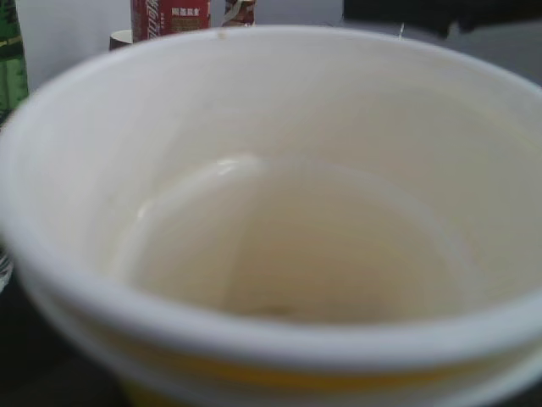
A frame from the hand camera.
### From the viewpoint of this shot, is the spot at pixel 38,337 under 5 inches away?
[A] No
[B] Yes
[A]

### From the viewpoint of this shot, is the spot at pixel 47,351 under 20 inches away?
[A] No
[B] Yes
[B]

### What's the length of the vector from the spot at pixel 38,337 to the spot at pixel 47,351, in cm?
1.2 centimeters.

